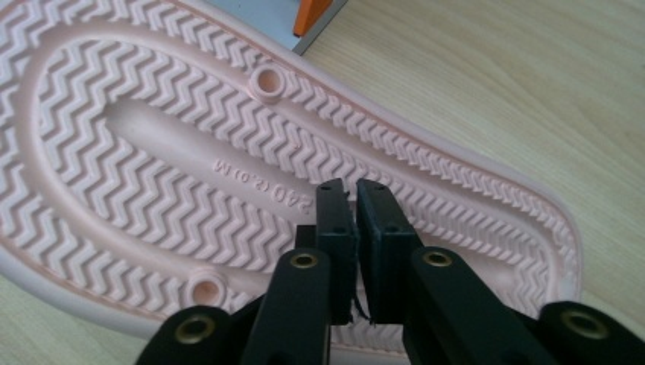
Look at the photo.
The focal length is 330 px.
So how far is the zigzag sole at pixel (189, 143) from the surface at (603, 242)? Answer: 21.8 cm
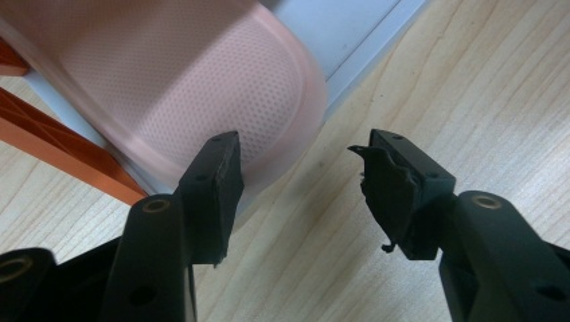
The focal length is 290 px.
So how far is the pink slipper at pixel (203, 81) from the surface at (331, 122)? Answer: 6.4 cm
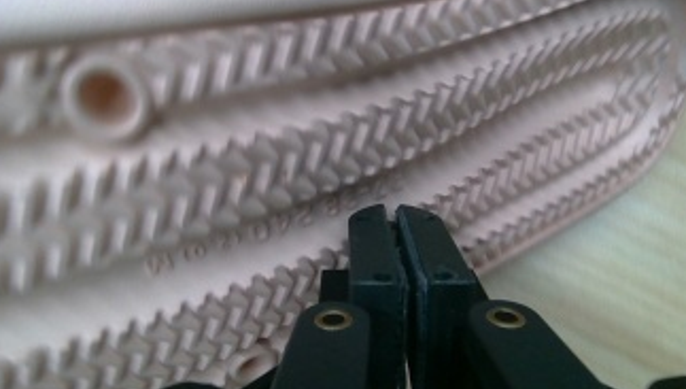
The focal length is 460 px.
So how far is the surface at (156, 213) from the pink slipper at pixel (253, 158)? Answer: 2.1 cm
